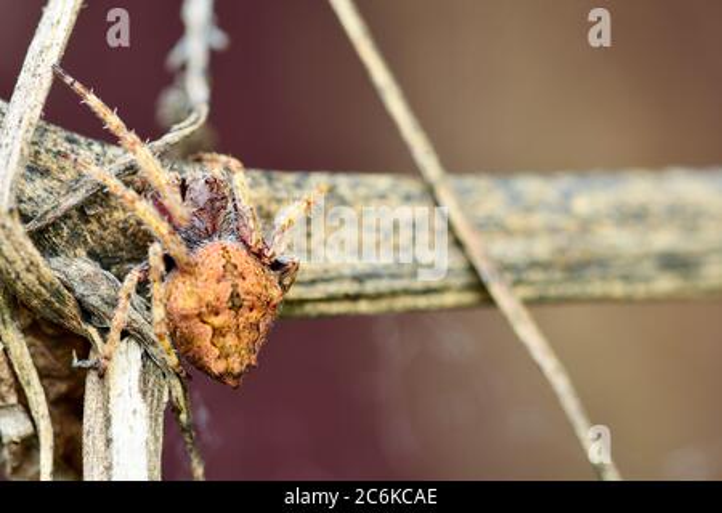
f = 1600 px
Question: Find the distance between the surface at [259, 186] and the camera. Give it in inches. Return JSON.
Answer: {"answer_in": 3.4}

Question: Say the depth of the spider at pixel [199, 255]. Give it in inches. Return JSON.
Answer: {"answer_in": 3.0}

Question: Estimate depth: the surface at [60, 18]. Give it in inches. Return JSON.
Answer: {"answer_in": 3.0}

Question: distance camera the surface at [578, 274]
Give it in inches. Return JSON.
Answer: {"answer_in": 3.7}

Question: What's the camera's distance to the surface at [660, 183], in inches? Return JSON.
Answer: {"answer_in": 4.1}

Question: How far is it from the surface at [60, 18] over to the spider at pixel [199, 255], in inches? Return JSON.
Answer: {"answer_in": 0.5}

Question: How far is the surface at [259, 186] to the surface at [578, 274], in inches? Return JSON.
Answer: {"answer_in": 0.8}

